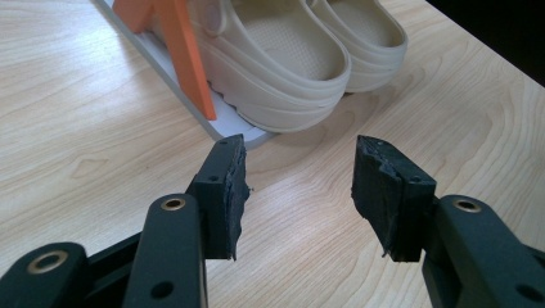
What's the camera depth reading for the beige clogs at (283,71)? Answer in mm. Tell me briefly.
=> About 179 millimeters from the camera.
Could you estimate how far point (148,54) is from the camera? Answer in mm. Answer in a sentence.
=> I'd say 230 millimeters.
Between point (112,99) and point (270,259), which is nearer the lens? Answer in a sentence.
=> Point (270,259) sits closer.
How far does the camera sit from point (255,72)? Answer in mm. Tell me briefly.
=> Looks like 186 millimeters.
